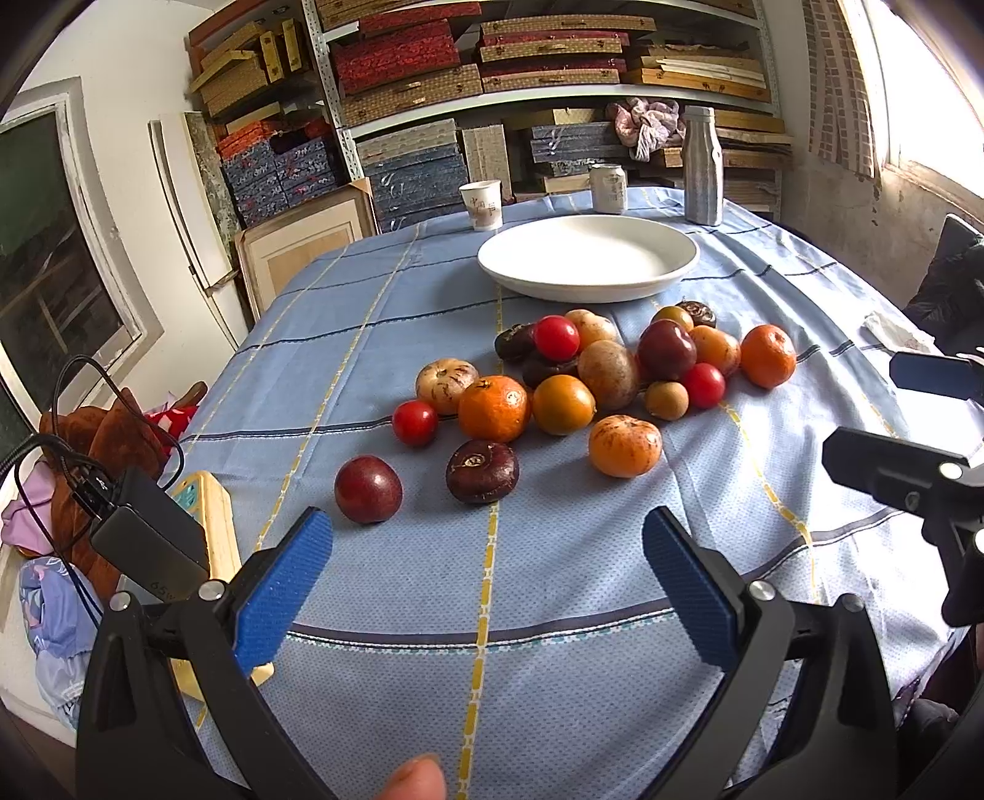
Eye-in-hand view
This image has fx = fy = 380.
[request] Suppose a fan blew on the red tomato seen at x=705, y=384 from the side that faces away from the centre of the picture. Which way would it get pushed, right or left?
[reply] left
[request] In a horizontally mirrored copy of this shot, the dark purple fruit seen at x=483, y=471 sits on which side of the red tomato seen at x=705, y=384, right or left?
[reply] right
